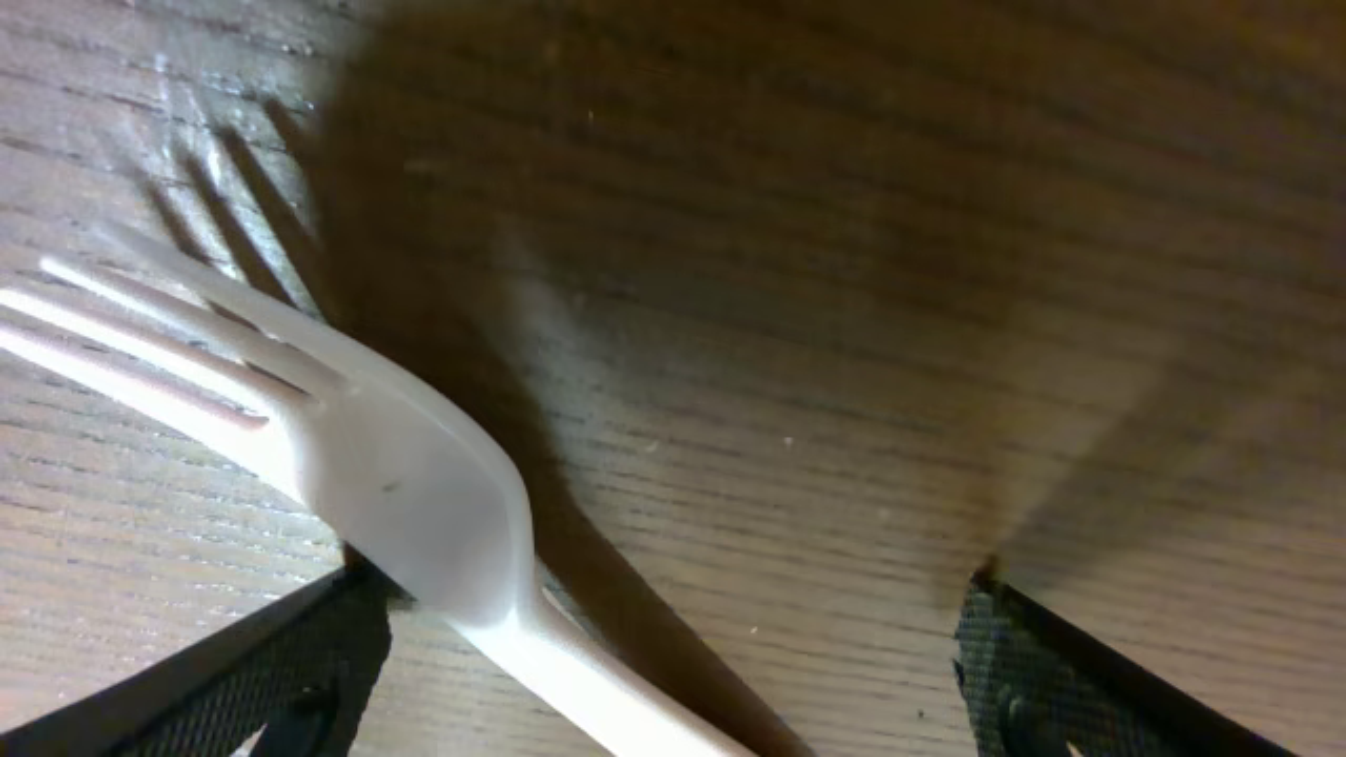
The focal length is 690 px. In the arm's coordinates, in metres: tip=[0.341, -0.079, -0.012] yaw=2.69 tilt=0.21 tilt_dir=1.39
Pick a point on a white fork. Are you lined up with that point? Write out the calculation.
White fork: at (348, 434)
Where the gripper would land: (664, 604)
Error right in the picture: about -0.035 m
Error up in the picture: about 0.033 m
Picture right, in the arm's axes = (cos(yaw), sin(yaw)) = (cos(2.69), sin(2.69)) = (-0.900, 0.436)
Picture up, in the arm's axes = (-sin(yaw), cos(yaw)) = (-0.436, -0.900)
Move = error right * picture right + error up * picture up = -0.035 * (-0.900, 0.436) + 0.033 * (-0.436, -0.900) = (0.017, -0.045) m
Target = tip + move = (0.341, -0.079) + (0.017, -0.045) = (0.358, -0.124) m
Length of the move = sqrt(0.017^2 + (-0.045)^2) = 0.048 m
Lined up (within 0.02 m)? 0.048 >= 0.02, so no
